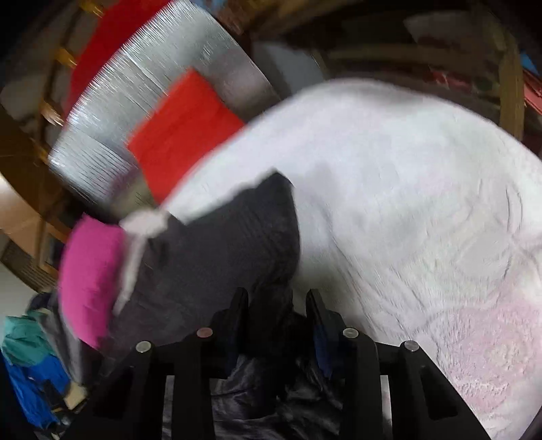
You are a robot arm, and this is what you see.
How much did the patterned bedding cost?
Can't tell from the photo.
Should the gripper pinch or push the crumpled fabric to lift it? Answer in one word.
Pinch
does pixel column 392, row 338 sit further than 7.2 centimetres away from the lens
Yes.
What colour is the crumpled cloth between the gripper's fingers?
The crumpled cloth is black.
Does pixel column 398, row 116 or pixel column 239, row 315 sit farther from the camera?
Pixel column 398, row 116.
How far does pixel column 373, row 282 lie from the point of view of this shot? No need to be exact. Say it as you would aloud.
Fourteen centimetres.
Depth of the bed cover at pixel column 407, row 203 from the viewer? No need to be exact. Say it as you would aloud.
Fifteen centimetres.
